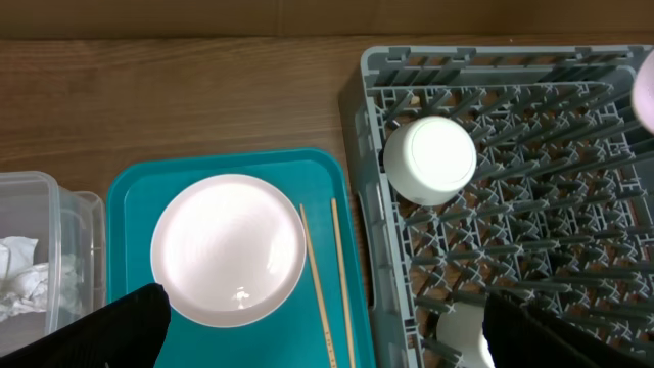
The bowl seen at <228, 254> — how wide is it in reality in cm? A rough figure will do. Format: JSON
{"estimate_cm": 19}
how wide the small white cup seen at <430, 153> is in cm? A rough figure will do. Format: JSON
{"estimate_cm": 11}
how far away is the bowl seen at <228, 254> from the camera in this shot
I need it in cm. A rough figure will do. Format: JSON
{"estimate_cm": 42}
